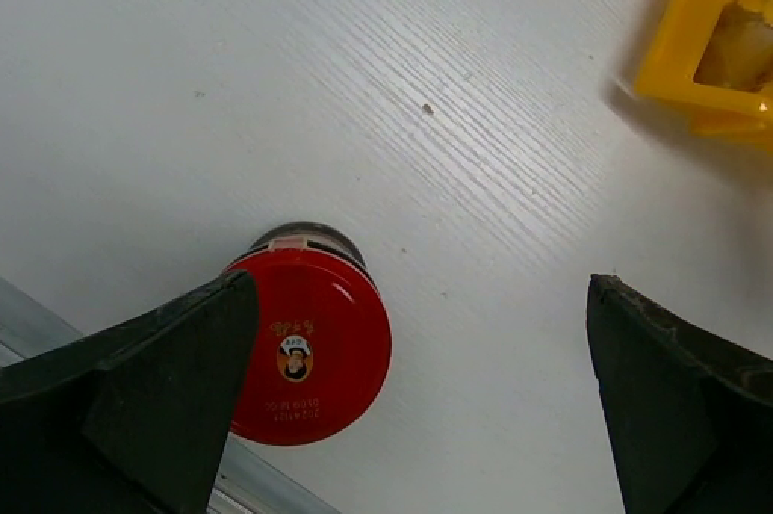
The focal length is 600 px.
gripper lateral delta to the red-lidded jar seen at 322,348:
0.03 m left
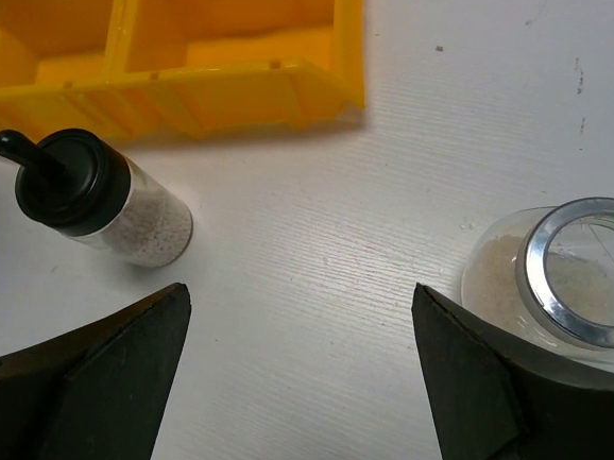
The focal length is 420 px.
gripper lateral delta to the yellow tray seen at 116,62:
0.14 m left
